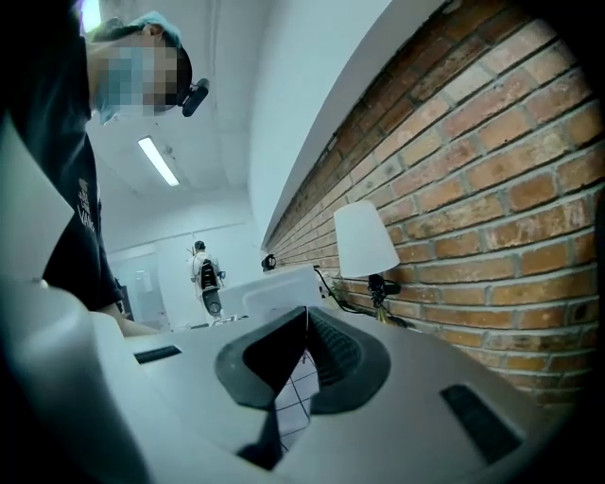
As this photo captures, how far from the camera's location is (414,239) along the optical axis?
1.032ft

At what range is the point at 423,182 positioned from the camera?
0.858 feet

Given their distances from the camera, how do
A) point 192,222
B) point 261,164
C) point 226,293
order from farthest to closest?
point 192,222, point 261,164, point 226,293

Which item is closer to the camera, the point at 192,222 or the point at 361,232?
the point at 361,232

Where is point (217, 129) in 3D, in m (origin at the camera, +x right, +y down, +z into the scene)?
(-1.302, -1.618, 1.634)

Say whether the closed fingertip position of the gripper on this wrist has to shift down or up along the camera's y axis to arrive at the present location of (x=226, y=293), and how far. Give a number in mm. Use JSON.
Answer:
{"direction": "down", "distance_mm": 106}

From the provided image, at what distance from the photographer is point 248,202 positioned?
3.308 m

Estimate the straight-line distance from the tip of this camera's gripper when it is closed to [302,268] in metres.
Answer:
0.341

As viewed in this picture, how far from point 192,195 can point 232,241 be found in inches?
61.96

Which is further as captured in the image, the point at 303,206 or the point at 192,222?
the point at 192,222

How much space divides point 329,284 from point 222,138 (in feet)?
8.418

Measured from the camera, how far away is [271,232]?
1.790m

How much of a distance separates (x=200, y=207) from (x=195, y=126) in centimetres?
197.8

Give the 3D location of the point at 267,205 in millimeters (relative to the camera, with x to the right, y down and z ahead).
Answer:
(-362, -310, 1317)

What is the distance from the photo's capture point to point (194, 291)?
8.270ft

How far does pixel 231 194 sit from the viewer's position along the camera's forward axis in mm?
3222

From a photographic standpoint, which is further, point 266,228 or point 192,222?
point 192,222

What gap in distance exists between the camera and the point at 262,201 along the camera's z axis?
61.22 inches

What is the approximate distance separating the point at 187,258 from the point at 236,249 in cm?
114.5

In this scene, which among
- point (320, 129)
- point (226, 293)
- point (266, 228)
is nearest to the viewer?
point (226, 293)

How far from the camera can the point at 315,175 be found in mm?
698

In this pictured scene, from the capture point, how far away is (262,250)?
3.150 m

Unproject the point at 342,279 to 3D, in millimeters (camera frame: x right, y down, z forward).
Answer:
(178, 196, 651)

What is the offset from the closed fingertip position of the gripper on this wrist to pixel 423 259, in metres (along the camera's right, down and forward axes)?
(0.305, 0.001, 0.193)

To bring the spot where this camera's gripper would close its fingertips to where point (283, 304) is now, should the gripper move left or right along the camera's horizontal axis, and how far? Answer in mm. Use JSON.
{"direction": "left", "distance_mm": 58}

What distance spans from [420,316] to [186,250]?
12.368 feet

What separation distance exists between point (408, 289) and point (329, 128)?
56.7cm
